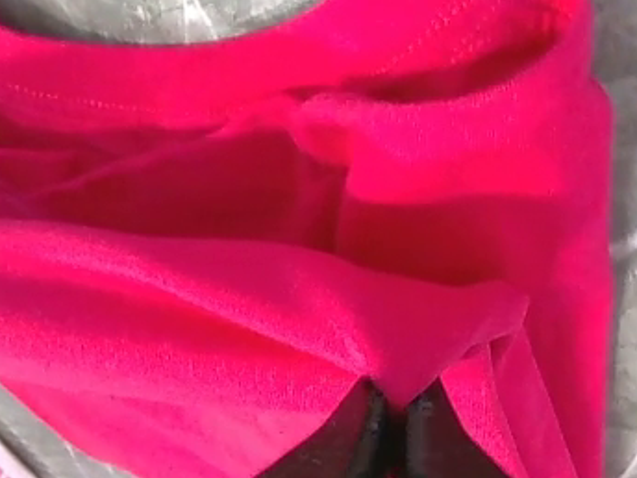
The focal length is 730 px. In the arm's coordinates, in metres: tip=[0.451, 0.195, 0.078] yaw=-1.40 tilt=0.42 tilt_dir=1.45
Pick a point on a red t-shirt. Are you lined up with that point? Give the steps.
Red t-shirt: pixel (410, 226)
Where the gripper would land: (452, 294)
Gap right in the image ≈ -0.016 m
Gap up in the image ≈ 0.007 m
Image right, in the arm's axes = (cos(yaw), sin(yaw)) = (cos(-1.40), sin(-1.40)) = (0.170, -0.985)
Image up, in the arm's axes = (-sin(yaw), cos(yaw)) = (0.985, 0.170)
Move = gap right × image right + gap up × image up = -0.016 × (0.170, -0.985) + 0.007 × (0.985, 0.170) = (0.004, 0.017) m
New position = tip + move = (0.451, 0.195) + (0.004, 0.017) = (0.455, 0.212) m
Length of the move = √(0.004² + 0.017²) = 0.017 m
Lined up (within 0.02 m)? 0.017 < 0.02, so yes
